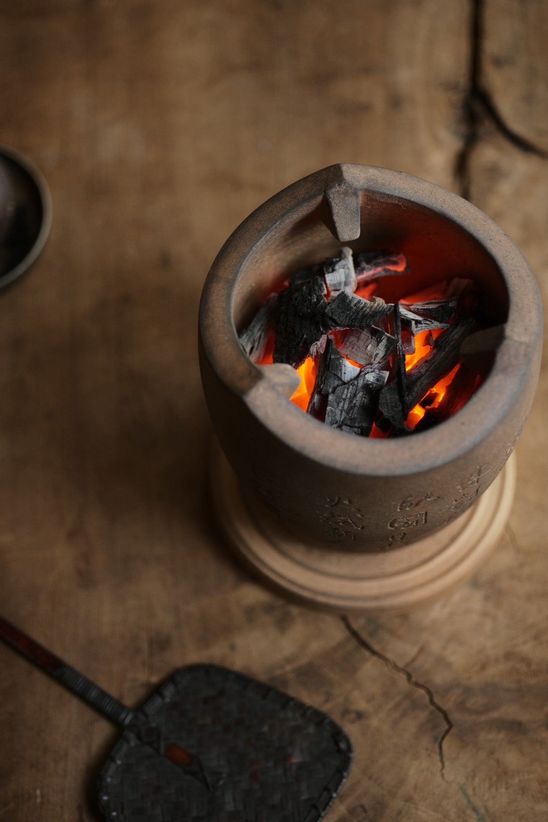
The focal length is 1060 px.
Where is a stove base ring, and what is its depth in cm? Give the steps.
Location: (361, 569)
Edges: (230, 545), (489, 552)
Apparent size = sqrt((489 - 230)^2 + (552 - 545)^2) = 259 px
Actual size: about 13.5 cm
Depth = focal length * actual size / apparent size = 1060 * 13.5 / 259 = 55.3 cm
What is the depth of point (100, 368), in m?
0.63
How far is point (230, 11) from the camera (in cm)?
69.3
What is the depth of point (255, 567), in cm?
55.9
